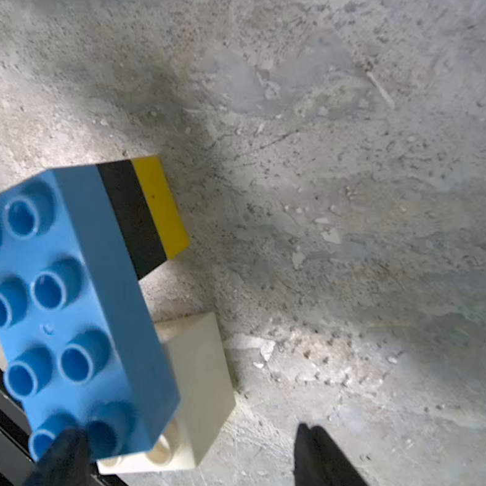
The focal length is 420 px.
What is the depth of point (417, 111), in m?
0.114
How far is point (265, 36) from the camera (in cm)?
12.2
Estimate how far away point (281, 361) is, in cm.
14.2
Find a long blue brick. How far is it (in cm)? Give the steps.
Pixel: (126, 402)
Edge pixels: (2, 345), (141, 295)
Apparent size = √((141 - 2)² + (345 - 295)²) = 148 px
Real size ≈ 3.9 cm
Distance from the camera = focal length × real size / apparent size = 420 × 3.9 / 148 = 11.1 cm
